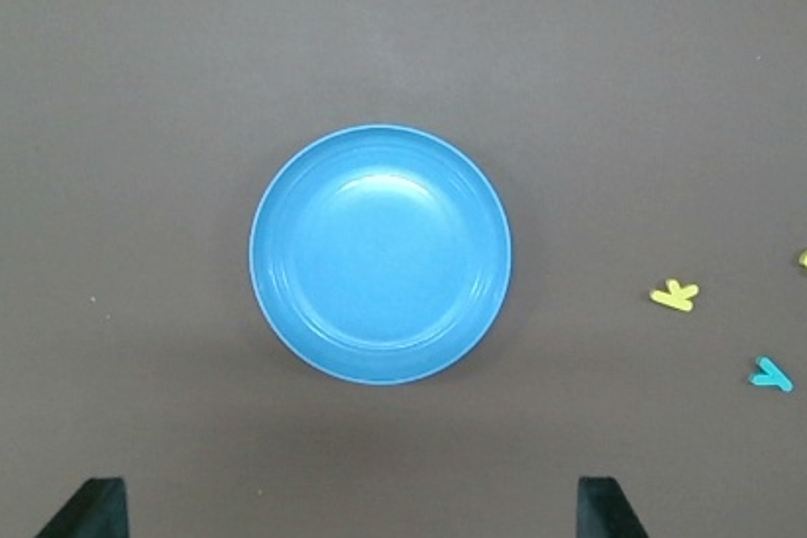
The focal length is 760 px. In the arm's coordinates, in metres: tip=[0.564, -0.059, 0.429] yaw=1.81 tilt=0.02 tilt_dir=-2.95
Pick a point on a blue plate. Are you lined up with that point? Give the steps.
Blue plate: at (381, 232)
Where the gripper would land: (390, 247)
Offset right in the image ≈ -0.006 m
Offset up in the image ≈ 0.013 m
Image right, in the arm's axes = (cos(yaw), sin(yaw)) = (cos(1.81), sin(1.81)) = (-0.237, 0.972)
Image up, in the arm's axes = (-sin(yaw), cos(yaw)) = (-0.972, -0.237)
Move = offset right × image right + offset up × image up = -0.006 × (-0.237, 0.972) + 0.013 × (-0.972, -0.237) = (-0.011, -0.009) m
Target = tip + move = (0.564, -0.059) + (-0.011, -0.009) = (0.553, -0.068) m
Distance to move = √((-0.011)² + (-0.009)²) = 0.014 m
Lined up (within 0.02 m)? 0.014 < 0.02, so yes
